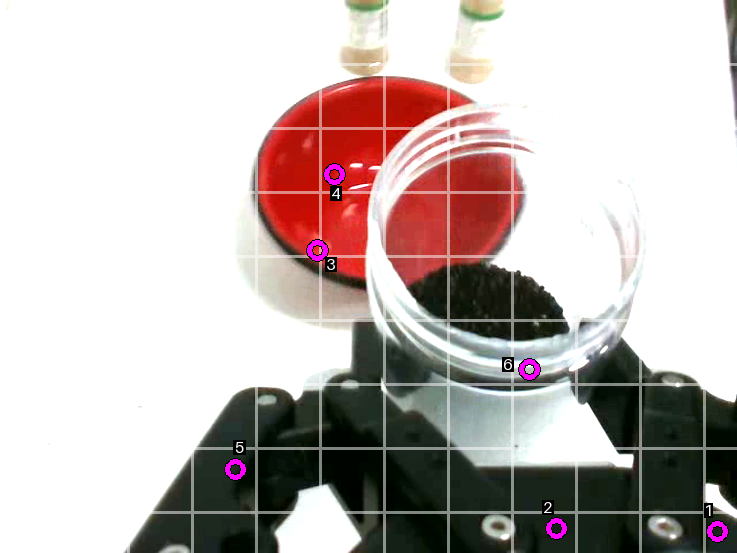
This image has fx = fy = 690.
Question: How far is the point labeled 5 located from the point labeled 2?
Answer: About 0.052 metres.

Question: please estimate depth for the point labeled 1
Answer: About 0.101 metres.

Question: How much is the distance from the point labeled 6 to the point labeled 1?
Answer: About 0.057 metres.

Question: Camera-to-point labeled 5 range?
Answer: About 0.117 metres.

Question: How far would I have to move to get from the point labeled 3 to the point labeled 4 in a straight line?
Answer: About 0.059 metres.

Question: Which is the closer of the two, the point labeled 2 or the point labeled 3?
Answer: The point labeled 2.

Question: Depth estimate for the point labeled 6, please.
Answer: About 0.153 metres.

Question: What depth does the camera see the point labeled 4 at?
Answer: About 0.444 metres.

